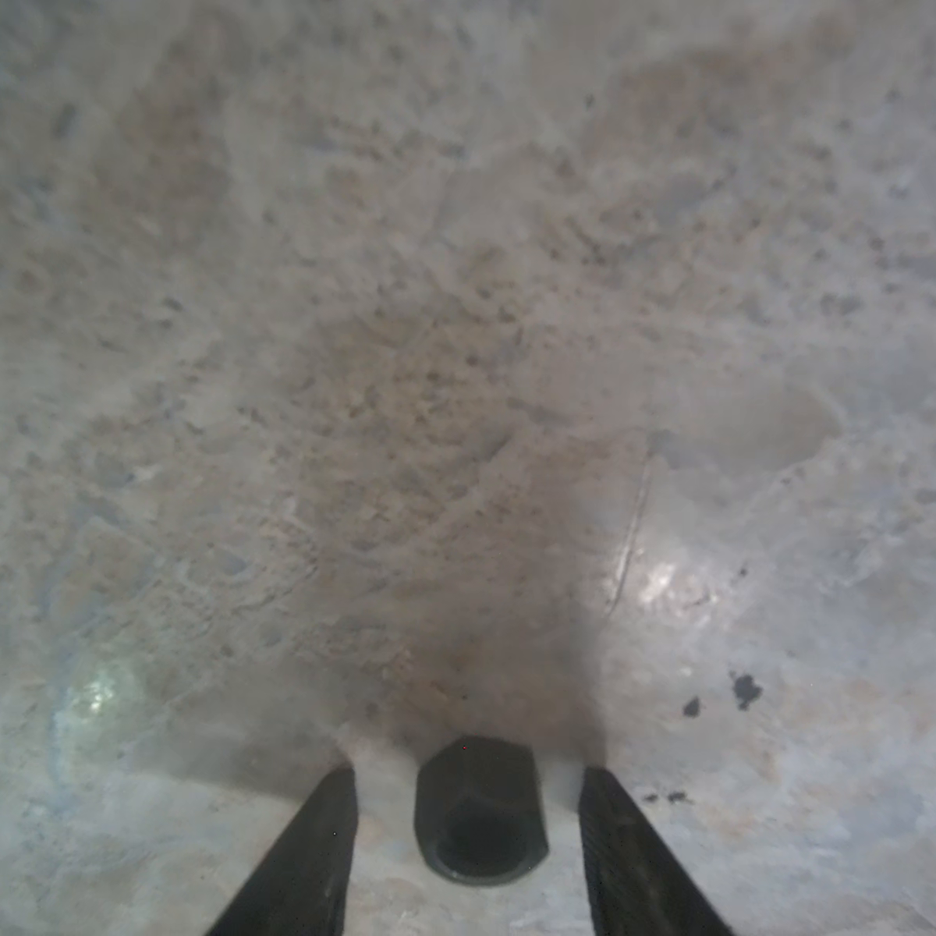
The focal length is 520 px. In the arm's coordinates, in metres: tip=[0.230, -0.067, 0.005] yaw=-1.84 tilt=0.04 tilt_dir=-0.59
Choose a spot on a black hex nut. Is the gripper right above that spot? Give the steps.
Black hex nut: pixel (481, 830)
Where the gripper would land: (464, 802)
Gap right in the picture ~ 0.002 m
Gap up in the picture ~ 0.007 m (measured in the arm's xy plane; from this camera angle, the point appears below the landing spot)
Picture right, in the arm's axes = (cos(yaw), sin(yaw)) = (cos(-1.84), sin(-1.84)) = (-0.266, -0.964)
Picture up, in the arm's axes = (-sin(yaw), cos(yaw)) = (0.964, -0.266)
Move = gap right * picture right + gap up * picture up = 0.002 * (-0.266, -0.964) + 0.007 * (0.964, -0.266) = (0.006, -0.004) m
Target = tip + move = (0.230, -0.067) + (0.006, -0.004) = (0.236, -0.071) m
Distance to move = sqrt(0.006**2 + (-0.004)**2) = 0.007 m
Lined up (within 0.02 m)? 0.007 < 0.02, so yes
